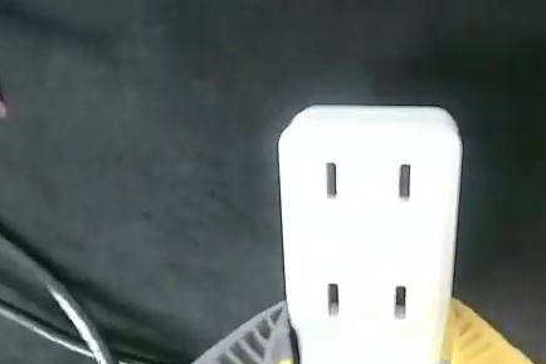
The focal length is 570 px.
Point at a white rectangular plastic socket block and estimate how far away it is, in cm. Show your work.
Position in the image: (367, 173)
Opposite edges: (283, 250), (454, 250)
Size in pixels = 454 − 283 = 171 px
Real size ≈ 3.2 cm
Distance from the camera = focal length × real size ÷ size in pixels = 570 × 3.2 ÷ 171 = 10.7 cm
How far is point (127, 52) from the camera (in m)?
0.135
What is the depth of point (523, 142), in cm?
12.0
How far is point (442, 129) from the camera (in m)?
0.097
